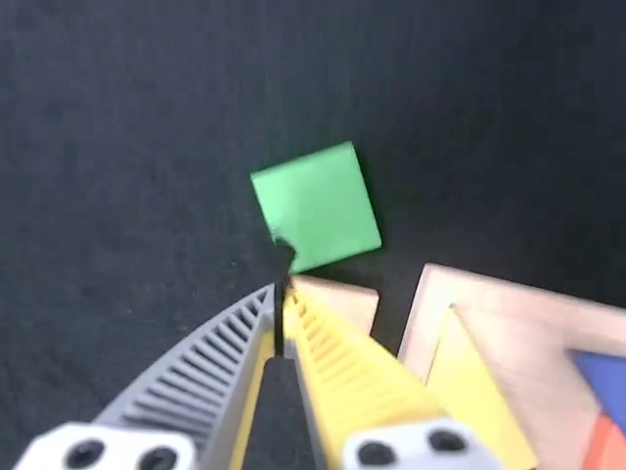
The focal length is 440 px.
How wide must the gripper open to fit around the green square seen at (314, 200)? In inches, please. ~1.3 inches
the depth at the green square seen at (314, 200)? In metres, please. ~0.143 metres
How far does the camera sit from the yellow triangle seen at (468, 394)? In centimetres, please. ~15.6 centimetres
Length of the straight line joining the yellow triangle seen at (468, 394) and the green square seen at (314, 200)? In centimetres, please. ~8.7 centimetres
